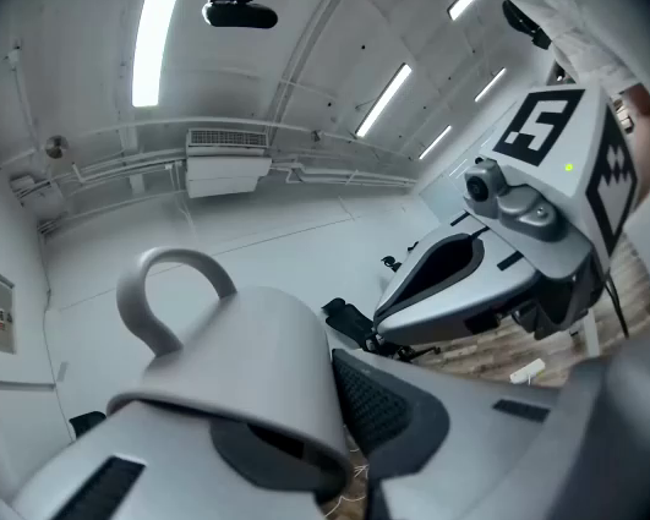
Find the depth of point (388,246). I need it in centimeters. 324.4
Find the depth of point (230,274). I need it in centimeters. 166.8
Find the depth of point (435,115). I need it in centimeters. 362.5
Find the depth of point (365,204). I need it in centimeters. 356.2
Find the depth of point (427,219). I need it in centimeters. 492.0
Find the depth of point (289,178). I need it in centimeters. 225.5
